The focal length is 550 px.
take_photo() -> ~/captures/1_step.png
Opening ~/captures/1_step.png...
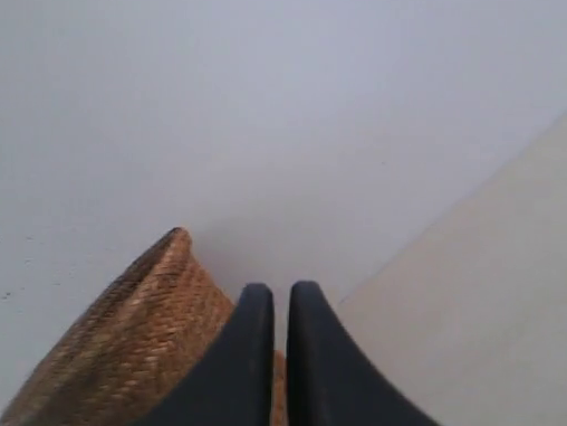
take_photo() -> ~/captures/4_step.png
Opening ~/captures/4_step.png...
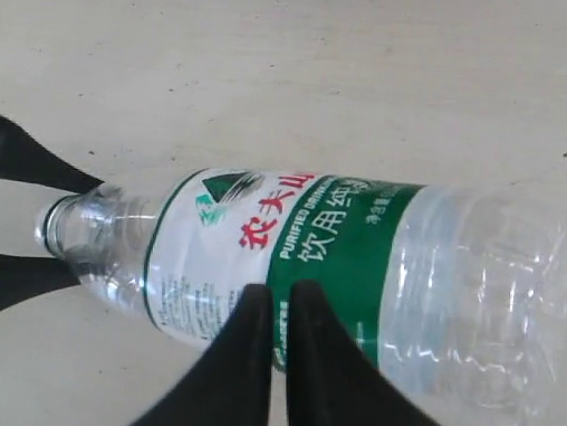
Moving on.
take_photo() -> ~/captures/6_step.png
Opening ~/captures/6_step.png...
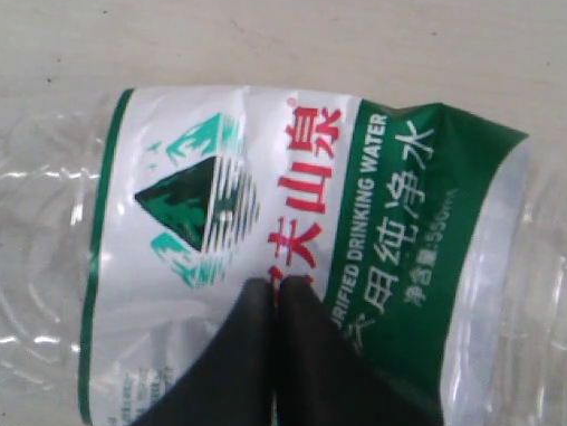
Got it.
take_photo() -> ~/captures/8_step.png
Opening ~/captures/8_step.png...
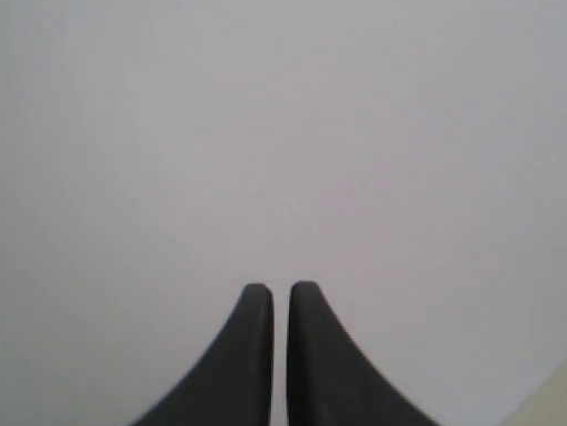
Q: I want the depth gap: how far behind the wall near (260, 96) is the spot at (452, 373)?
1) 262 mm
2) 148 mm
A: 2)
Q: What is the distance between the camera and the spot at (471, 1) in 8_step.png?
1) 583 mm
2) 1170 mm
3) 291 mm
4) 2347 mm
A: 1)
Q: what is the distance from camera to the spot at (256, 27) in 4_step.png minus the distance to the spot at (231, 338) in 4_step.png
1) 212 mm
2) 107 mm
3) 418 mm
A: 1)
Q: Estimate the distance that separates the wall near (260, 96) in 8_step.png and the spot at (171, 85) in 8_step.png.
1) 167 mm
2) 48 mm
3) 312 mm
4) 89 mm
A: 4)
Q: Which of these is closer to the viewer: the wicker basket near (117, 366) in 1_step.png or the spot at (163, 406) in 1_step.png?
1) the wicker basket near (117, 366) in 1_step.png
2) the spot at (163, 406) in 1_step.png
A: 2)
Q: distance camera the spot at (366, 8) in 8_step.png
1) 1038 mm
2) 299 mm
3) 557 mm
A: 3)
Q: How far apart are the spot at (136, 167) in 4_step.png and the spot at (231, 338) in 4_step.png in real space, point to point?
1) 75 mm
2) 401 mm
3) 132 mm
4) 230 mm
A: 4)
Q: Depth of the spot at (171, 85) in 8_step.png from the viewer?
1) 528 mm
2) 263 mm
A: 1)
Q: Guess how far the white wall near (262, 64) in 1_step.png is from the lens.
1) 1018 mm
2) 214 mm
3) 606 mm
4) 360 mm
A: 3)
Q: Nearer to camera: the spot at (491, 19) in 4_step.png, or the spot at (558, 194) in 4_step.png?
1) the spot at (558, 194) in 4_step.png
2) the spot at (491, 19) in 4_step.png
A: 1)
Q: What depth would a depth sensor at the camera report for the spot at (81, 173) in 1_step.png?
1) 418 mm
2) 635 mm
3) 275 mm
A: 2)
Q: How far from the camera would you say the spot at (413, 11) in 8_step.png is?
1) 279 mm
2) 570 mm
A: 2)
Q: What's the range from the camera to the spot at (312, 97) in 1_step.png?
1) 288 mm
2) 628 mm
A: 2)
